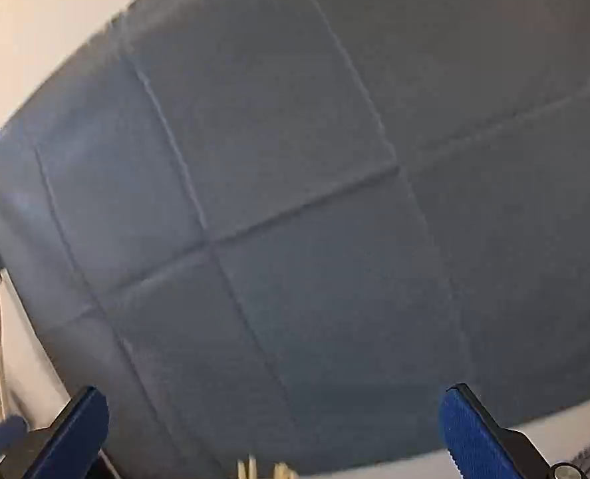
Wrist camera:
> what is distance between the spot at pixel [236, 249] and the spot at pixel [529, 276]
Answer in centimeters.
I'd say 29.0 cm.
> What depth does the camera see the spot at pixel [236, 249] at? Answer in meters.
I'd estimate 0.412 m.
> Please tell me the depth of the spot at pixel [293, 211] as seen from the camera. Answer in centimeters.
It's roughly 38.8 cm from the lens.
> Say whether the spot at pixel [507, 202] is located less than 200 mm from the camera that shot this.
Nope.
